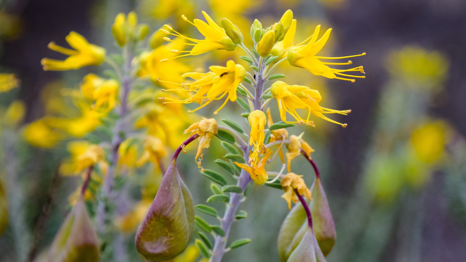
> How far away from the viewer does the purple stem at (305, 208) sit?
I'd say 14.2cm.
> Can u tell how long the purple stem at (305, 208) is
It's 1.5cm long.
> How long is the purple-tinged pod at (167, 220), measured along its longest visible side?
About 3.4cm.
